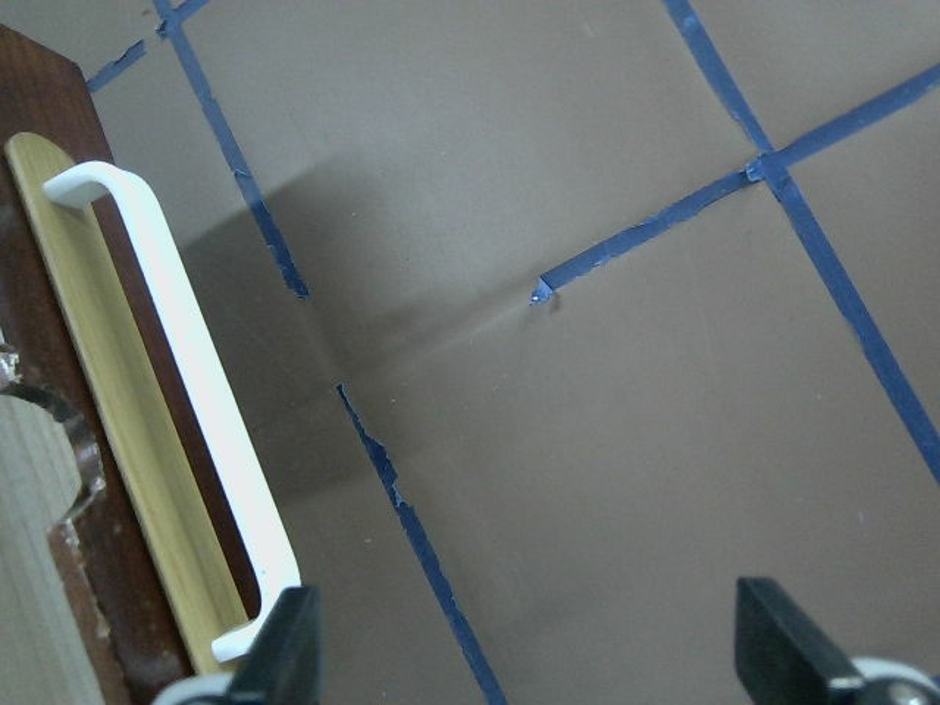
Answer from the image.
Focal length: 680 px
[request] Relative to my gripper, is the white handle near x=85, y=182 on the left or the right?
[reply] The answer is left.
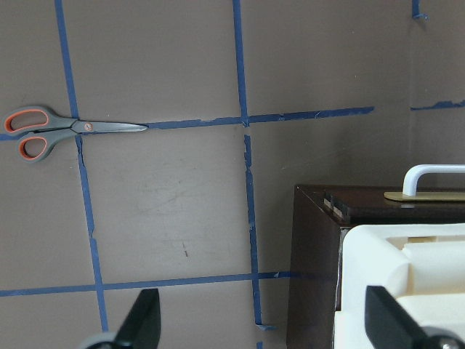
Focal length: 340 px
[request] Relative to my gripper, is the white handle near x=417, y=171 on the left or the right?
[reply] The answer is right.
